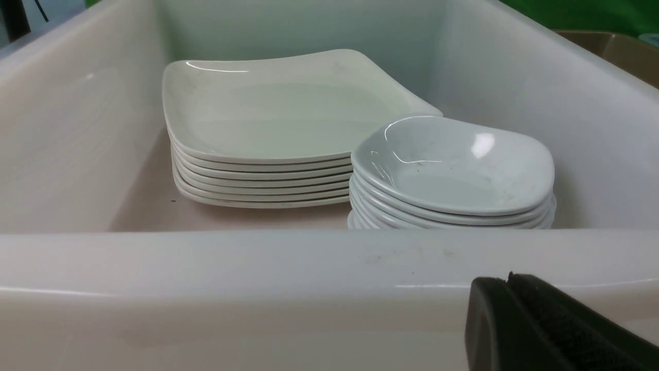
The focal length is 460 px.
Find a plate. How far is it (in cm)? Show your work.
Position in the image: (282, 111)
Edge pixels: (165, 117), (422, 99)
Size in the image = √((422 - 165)² + (117 - 99)²) = 258 px
Actual size ≈ 24.3 cm
Depth = focal length · actual size / size in the image = 460 · 24.3 / 258 = 43.3 cm
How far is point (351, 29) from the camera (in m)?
0.57
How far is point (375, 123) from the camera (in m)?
0.46
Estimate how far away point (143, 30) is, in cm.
46.6
